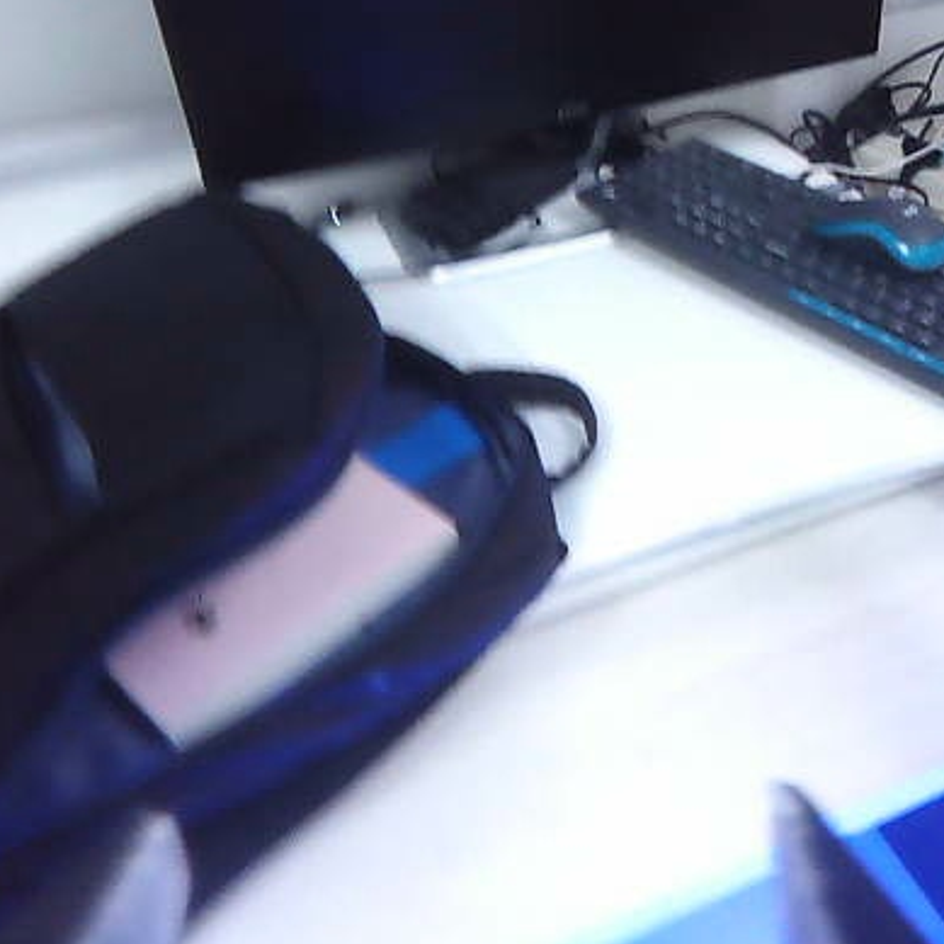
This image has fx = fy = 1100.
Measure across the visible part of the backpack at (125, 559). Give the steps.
Actual size ≈ 29.0 cm
Endpoints: (0, 308), (267, 845)
Size in pixels = √((267 − 0)² + (845 − 308)²) = 600 px
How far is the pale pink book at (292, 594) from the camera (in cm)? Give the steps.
Actual size ≈ 16.0 cm
Endpoints: (144, 708), (419, 497)
Size in pixels = √((419 − 144)² + (708 − 497)²) = 347 px
Depth = focal length × actual size ÷ size in pixels = 1100 × 16.0 ÷ 347 = 50.7 cm
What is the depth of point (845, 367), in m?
0.709
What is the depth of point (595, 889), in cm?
49.8
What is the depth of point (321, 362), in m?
0.459
